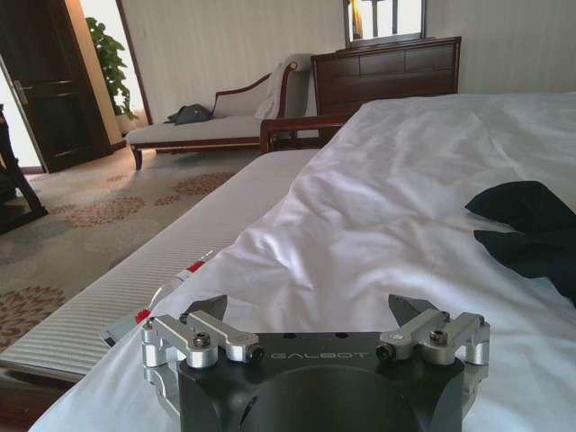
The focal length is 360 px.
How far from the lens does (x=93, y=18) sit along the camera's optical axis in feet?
14.278

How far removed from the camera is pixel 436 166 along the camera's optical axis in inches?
25.71

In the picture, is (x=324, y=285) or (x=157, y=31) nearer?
(x=324, y=285)

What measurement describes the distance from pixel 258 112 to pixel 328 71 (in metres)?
0.723

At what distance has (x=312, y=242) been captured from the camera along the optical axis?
1.466 feet

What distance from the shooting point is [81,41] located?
4198mm

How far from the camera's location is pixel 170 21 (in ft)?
11.957

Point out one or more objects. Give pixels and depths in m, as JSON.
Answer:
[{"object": "shirt", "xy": [531, 226], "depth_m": 0.381}]

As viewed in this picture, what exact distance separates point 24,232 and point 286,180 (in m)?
2.089

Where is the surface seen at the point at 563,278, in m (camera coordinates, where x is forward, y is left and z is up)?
(0.301, -0.236, -0.050)

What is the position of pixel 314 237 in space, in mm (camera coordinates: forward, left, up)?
(460, -33, -21)

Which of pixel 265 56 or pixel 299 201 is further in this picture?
pixel 265 56

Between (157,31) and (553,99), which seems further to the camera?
(157,31)

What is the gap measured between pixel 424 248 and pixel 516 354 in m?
0.161

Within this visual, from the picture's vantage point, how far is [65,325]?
63.6 centimetres

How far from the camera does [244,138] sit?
3168 mm

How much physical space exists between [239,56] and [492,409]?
388.4 cm

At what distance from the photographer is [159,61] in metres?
3.860
